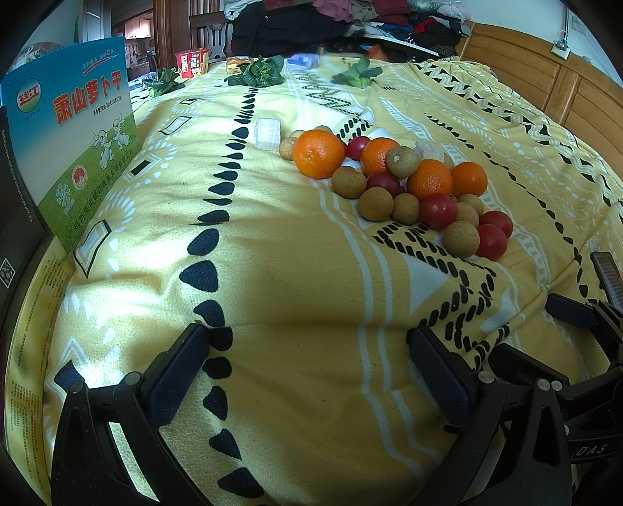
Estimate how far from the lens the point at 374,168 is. 17.6 centimetres
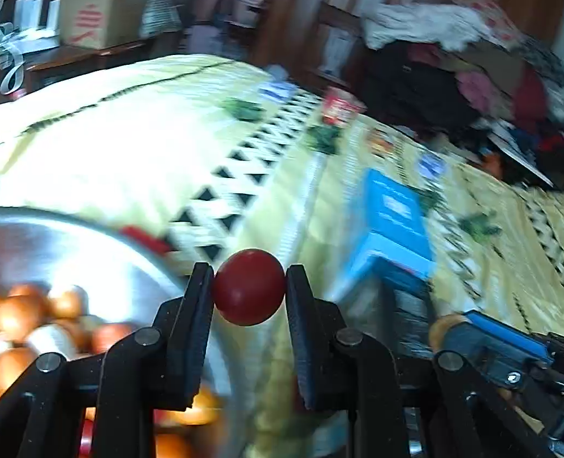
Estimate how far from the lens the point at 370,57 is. 149.7 centimetres
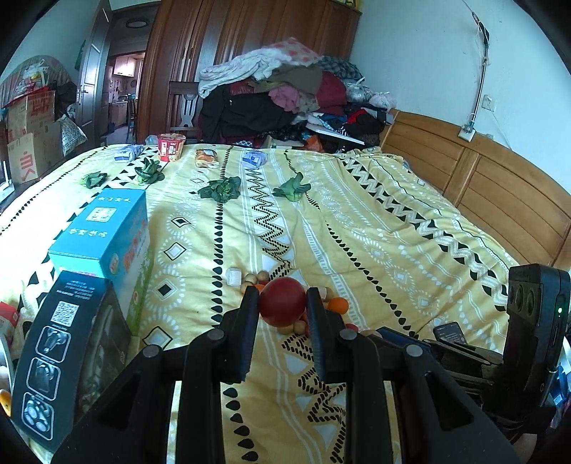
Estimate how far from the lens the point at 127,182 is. 58.8 centimetres
